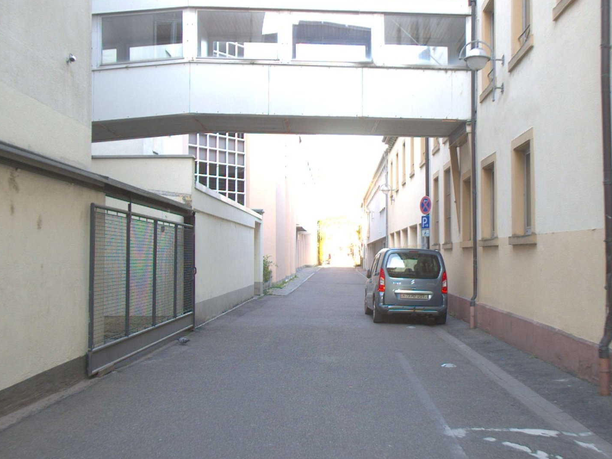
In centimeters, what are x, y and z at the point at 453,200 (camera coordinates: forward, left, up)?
(1895, -405, 77)

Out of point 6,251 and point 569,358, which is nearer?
point 6,251

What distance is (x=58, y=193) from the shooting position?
25.0 feet

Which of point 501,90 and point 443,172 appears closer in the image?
point 501,90

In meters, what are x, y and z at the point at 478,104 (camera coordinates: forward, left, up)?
(15.34, -3.86, 2.67)

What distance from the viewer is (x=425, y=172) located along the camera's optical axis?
2500cm

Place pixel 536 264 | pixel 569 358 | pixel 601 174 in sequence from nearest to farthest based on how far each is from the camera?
pixel 601 174, pixel 569 358, pixel 536 264

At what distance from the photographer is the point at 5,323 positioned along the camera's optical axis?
6.34 m

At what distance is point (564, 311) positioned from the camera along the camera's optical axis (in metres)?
9.43

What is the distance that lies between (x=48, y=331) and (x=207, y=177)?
24.3 metres

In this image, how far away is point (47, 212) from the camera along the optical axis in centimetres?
726

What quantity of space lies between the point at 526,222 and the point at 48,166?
317 inches

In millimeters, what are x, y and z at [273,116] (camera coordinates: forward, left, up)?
(15508, 715, 2383)

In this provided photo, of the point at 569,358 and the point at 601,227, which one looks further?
the point at 569,358

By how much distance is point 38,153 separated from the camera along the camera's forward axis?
709 cm

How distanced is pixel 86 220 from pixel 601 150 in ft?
20.1

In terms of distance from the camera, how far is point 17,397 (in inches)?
256

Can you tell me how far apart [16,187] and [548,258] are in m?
7.28

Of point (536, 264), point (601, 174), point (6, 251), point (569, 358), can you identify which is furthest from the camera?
point (536, 264)

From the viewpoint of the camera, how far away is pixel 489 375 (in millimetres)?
9567

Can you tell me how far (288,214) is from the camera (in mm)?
42613

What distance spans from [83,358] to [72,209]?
1656mm

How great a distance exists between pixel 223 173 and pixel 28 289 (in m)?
27.7
